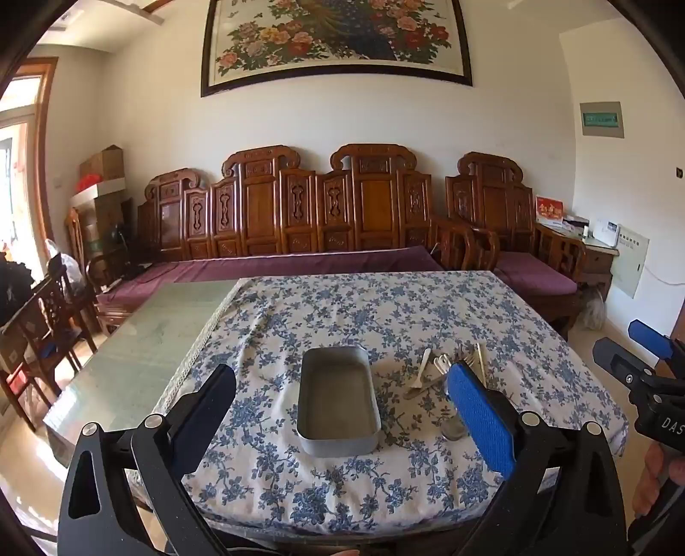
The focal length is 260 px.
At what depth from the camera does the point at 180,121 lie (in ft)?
4.289

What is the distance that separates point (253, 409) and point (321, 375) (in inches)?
5.93

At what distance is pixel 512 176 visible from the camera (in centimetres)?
140.5

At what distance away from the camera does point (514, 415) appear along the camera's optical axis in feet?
0.226

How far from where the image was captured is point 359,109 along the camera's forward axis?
1.331 meters

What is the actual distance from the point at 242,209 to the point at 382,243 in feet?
2.966

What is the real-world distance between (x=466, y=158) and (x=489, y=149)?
0.226 meters

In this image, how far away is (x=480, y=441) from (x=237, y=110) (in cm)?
188.8

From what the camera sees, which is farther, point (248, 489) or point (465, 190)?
point (465, 190)

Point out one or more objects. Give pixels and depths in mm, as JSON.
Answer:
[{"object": "floral cloth", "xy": [385, 307], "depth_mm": 733}, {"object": "round spoon bowl", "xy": [454, 428], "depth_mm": 361}]

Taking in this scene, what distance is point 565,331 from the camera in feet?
3.707

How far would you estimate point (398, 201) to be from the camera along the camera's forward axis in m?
1.490

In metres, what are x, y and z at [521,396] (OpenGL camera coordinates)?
(0.355, -0.208, -0.401)

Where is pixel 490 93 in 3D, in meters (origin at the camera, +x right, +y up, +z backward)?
(1.012, 1.348, -1.200)

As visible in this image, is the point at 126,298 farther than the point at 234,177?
No

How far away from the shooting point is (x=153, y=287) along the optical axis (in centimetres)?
118.7

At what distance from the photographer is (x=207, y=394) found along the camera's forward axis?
8.8cm

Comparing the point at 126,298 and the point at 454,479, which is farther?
the point at 126,298
